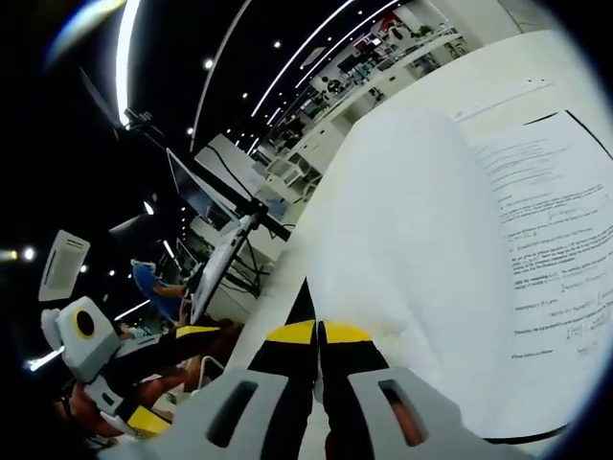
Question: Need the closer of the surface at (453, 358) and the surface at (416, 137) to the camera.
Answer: The surface at (453, 358).

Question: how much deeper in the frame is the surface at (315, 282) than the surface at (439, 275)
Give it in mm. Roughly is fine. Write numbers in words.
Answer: One hundred sixty-two millimetres.

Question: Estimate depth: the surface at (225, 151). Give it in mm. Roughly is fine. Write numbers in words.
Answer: Four thousand one hundred ninety-nine millimetres.

